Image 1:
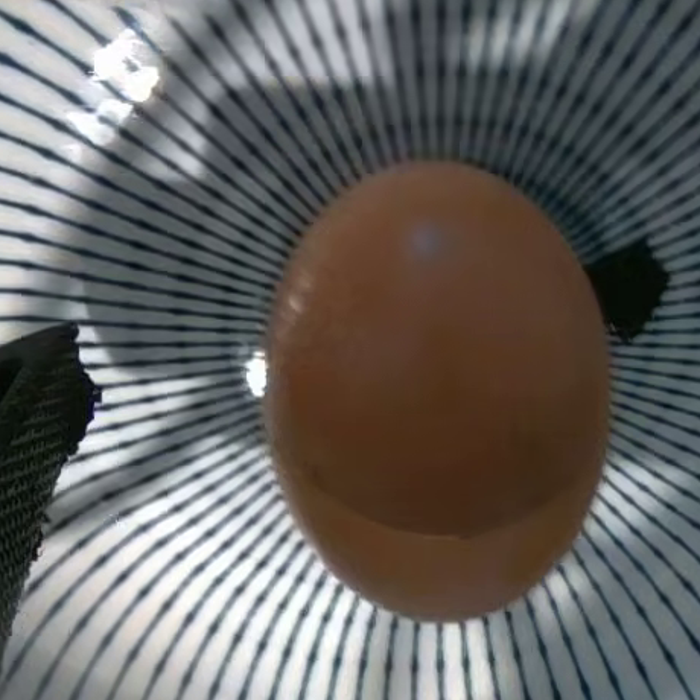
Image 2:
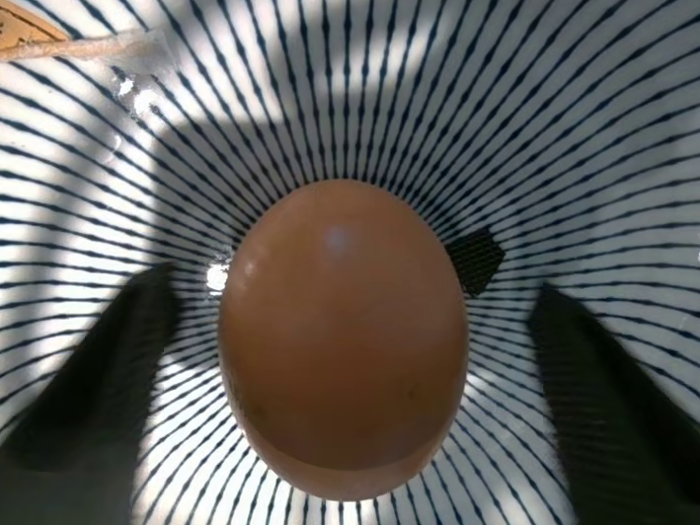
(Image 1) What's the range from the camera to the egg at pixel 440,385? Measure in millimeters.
108 millimeters
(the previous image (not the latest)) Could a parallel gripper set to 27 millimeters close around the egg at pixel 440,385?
no
